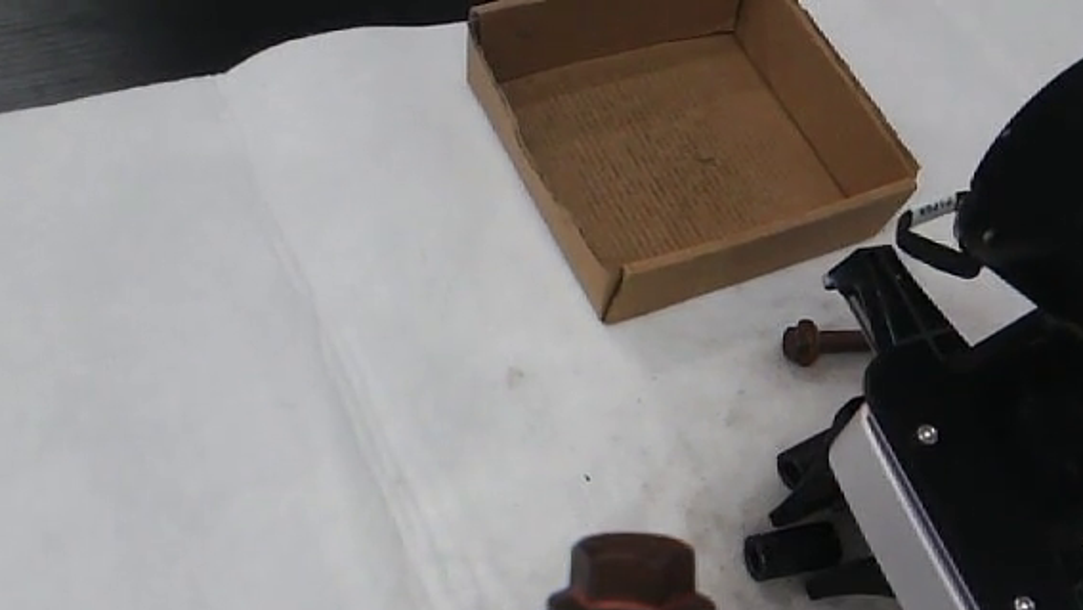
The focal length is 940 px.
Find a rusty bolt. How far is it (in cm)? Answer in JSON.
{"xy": [640, 574], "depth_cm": 10.8}
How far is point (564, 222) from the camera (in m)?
0.39
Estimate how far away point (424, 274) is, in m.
0.40
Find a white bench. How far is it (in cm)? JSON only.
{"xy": [224, 383], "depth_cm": 36.0}
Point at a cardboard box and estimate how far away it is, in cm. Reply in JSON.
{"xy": [751, 251], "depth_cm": 39.9}
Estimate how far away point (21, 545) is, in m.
0.32
